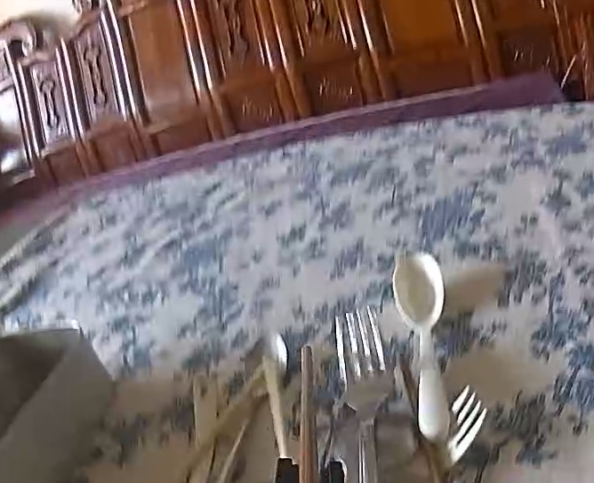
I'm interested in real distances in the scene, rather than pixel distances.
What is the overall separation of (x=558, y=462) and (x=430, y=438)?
6.1 cm

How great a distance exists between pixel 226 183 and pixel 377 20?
0.784 m

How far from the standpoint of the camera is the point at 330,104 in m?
1.359

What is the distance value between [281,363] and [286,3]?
1.218 metres

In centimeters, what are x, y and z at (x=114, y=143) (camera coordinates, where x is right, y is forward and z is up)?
(-55.8, 161.7, 31.7)

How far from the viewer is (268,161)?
729 mm

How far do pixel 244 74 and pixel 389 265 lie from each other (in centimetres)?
113.7

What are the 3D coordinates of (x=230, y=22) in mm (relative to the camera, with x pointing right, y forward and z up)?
(-176, 1388, 594)

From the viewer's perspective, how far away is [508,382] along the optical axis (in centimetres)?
26.2

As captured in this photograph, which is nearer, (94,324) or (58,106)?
(94,324)

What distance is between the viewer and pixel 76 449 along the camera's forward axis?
0.308m

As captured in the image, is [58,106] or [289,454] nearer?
[289,454]

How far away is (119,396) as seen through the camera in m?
0.357

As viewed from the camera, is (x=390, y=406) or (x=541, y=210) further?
(x=541, y=210)

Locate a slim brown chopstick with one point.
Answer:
[309,414]

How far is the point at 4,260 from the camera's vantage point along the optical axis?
768 mm

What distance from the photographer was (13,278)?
0.678 meters

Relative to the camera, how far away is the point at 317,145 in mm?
728
